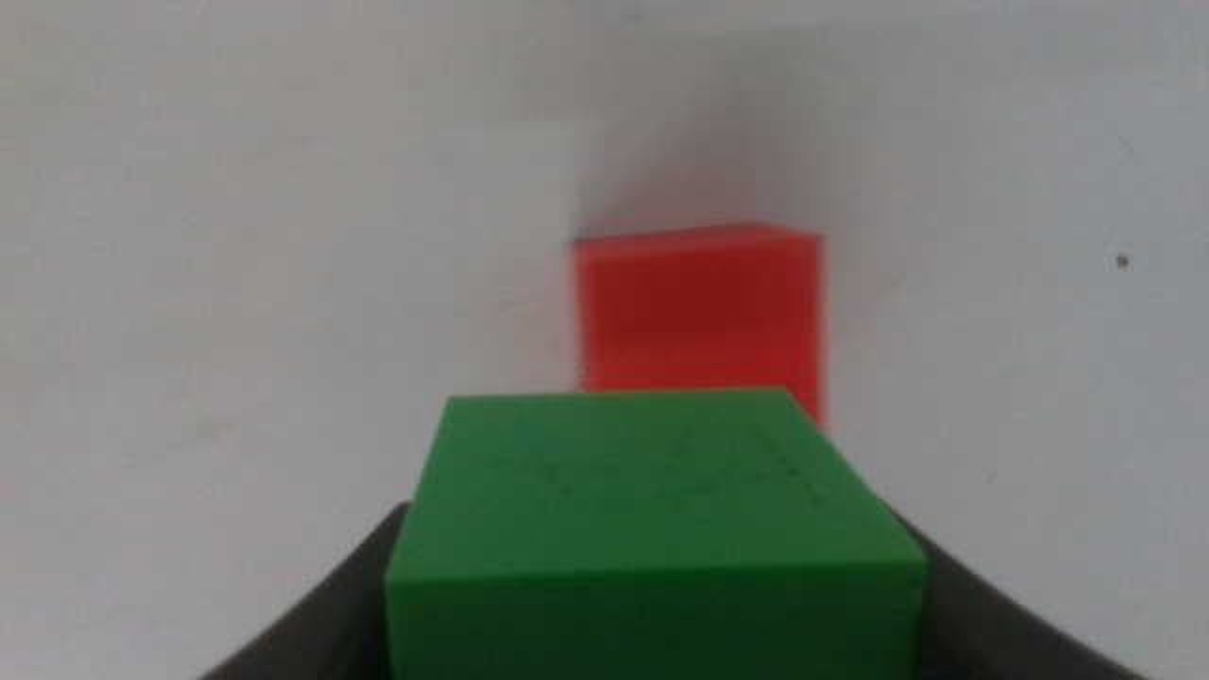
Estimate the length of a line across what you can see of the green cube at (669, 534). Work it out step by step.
Physical span ~ 5.6 cm
Edges: (401, 534), (905, 534)
Apparent span = 905 - 401 = 504 px
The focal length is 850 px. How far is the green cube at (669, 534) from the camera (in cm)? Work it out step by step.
Depth = focal length * physical span / apparent span = 850 * 5.6 / 504 = 9.4 cm
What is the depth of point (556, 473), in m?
0.106
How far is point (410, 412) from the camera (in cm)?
22.1
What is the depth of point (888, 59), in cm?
21.5
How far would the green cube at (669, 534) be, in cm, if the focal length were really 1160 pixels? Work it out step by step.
Depth = focal length * physical span / apparent span = 1160 * 5.6 / 504 = 12.9 cm
